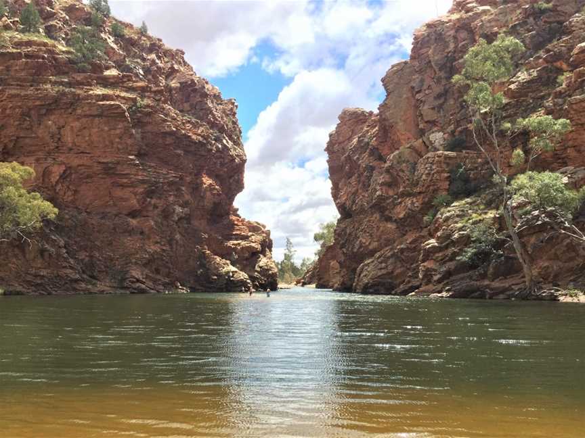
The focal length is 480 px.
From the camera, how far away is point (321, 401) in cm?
952

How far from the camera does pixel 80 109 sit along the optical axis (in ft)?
260

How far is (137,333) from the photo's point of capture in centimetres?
2066

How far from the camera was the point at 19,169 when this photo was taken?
58562mm

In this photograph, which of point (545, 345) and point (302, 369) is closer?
point (302, 369)

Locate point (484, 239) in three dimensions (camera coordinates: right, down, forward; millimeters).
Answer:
(20770, 2235, 52438)

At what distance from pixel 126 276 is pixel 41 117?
28.9m

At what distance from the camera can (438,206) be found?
66000 millimetres

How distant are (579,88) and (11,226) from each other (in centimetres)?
6786

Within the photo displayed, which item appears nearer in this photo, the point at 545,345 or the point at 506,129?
the point at 545,345

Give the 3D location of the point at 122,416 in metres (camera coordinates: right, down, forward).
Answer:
(-2.92, 3.38, 8.30)

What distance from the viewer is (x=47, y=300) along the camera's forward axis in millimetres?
47125

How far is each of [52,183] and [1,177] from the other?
70.5ft

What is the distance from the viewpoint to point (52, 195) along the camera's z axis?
77.5 metres

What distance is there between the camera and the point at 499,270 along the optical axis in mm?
52000

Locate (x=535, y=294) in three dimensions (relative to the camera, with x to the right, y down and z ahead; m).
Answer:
(22.79, 7.09, 45.50)

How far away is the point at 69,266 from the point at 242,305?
40.0 metres

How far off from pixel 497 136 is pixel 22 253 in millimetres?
67224

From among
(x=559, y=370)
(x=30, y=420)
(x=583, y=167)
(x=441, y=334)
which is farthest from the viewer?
(x=583, y=167)

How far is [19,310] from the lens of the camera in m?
32.4

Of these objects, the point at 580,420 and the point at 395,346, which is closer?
the point at 580,420

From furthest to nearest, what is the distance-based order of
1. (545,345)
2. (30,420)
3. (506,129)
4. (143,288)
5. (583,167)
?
(143,288)
(506,129)
(583,167)
(545,345)
(30,420)

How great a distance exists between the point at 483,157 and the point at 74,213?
63693 millimetres
